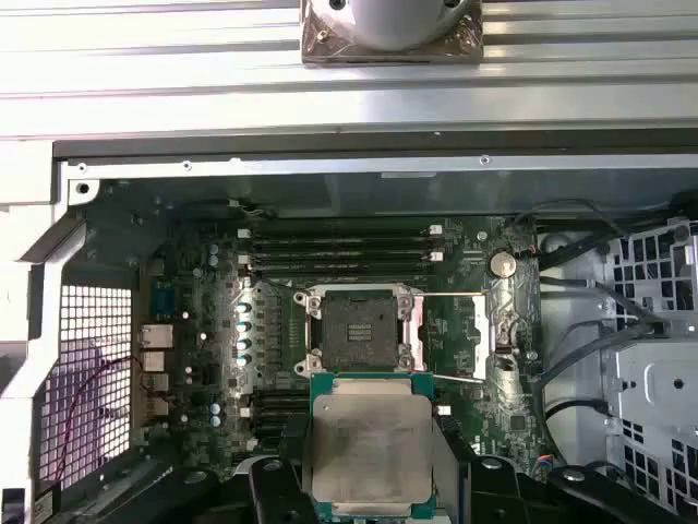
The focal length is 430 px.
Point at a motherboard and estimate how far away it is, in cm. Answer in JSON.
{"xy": [273, 302], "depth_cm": 34.2}
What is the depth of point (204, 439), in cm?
33.6
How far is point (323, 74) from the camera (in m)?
0.384
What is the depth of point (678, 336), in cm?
27.3
